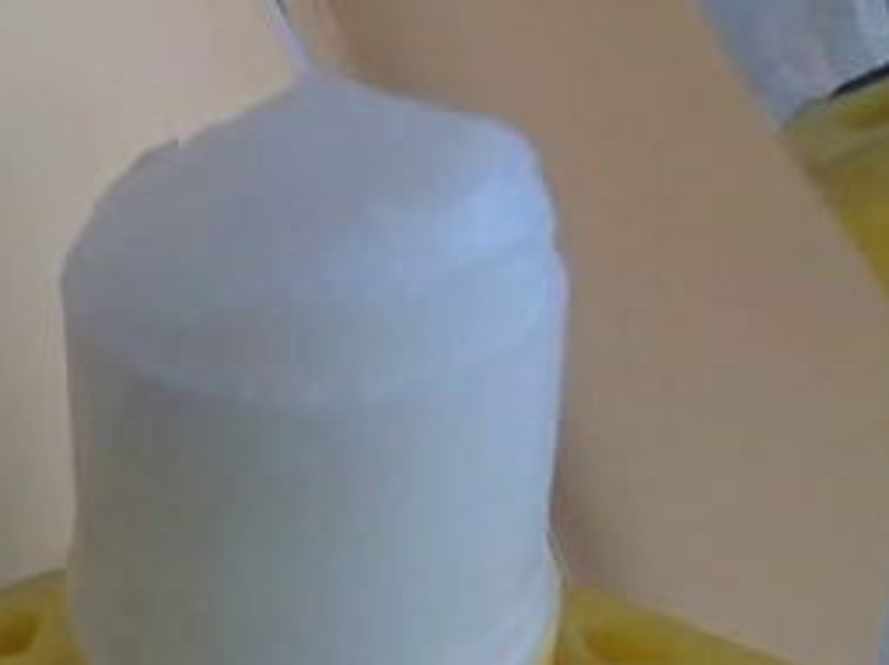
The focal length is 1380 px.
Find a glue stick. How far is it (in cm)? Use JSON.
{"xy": [313, 299], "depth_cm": 5.7}
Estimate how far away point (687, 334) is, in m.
0.136
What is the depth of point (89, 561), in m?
0.066
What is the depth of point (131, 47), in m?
0.125
